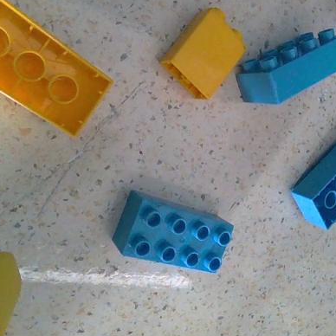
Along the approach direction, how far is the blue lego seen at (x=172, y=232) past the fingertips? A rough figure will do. 8 centimetres
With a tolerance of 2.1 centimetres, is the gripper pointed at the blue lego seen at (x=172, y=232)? no
